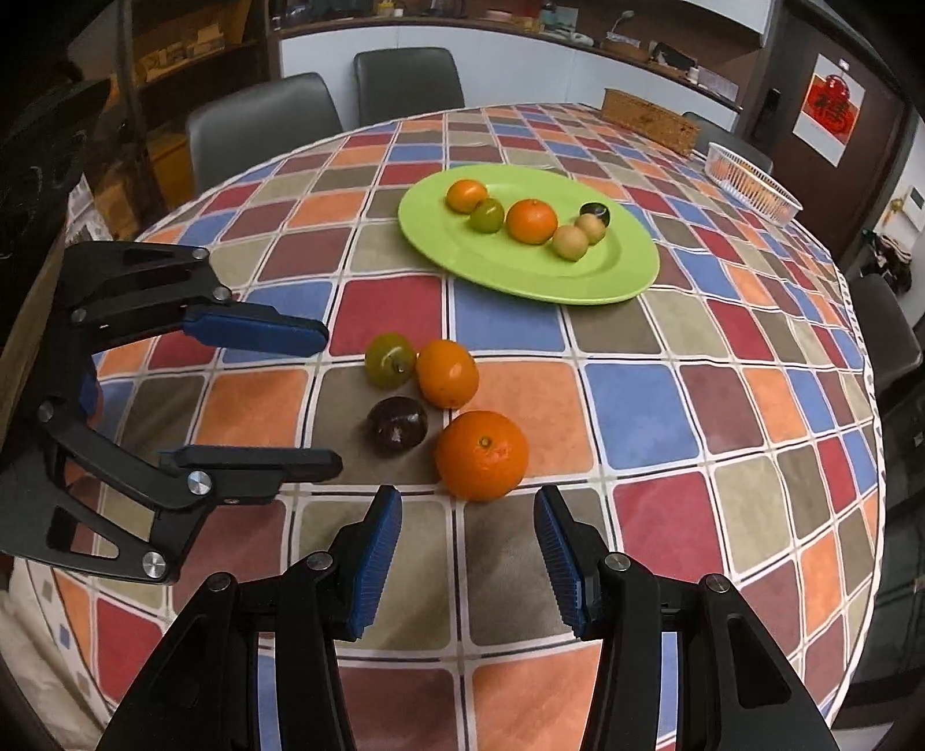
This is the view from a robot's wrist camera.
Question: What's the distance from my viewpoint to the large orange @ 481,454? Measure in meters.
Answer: Somewhere near 0.140 meters.

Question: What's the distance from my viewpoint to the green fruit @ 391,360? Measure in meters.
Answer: Somewhere near 0.170 meters.

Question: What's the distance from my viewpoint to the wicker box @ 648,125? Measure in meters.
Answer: Somewhere near 0.594 meters.

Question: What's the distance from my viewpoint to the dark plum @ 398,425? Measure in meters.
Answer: Somewhere near 0.155 meters.

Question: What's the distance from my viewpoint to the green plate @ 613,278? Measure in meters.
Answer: Somewhere near 0.234 meters.

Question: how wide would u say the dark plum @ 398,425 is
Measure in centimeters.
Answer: Looks like 3.0 centimeters.

